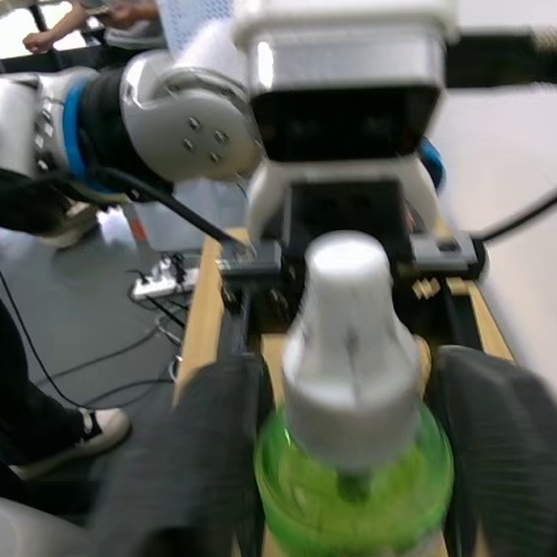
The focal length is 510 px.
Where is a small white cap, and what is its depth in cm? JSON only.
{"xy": [349, 358], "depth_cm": 8.0}
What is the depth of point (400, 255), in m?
0.14
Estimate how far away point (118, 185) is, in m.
0.25
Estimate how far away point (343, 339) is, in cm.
7.9
